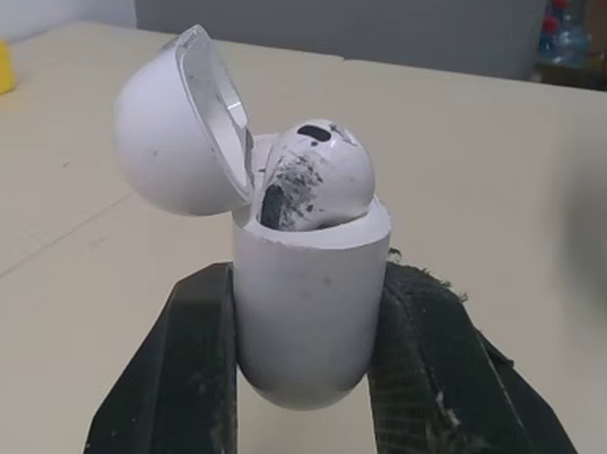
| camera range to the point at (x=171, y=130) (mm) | 68 |
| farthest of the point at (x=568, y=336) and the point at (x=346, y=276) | point at (x=568, y=336) |
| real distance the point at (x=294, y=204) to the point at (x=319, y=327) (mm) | 16 |
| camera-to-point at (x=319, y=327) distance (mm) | 76 |
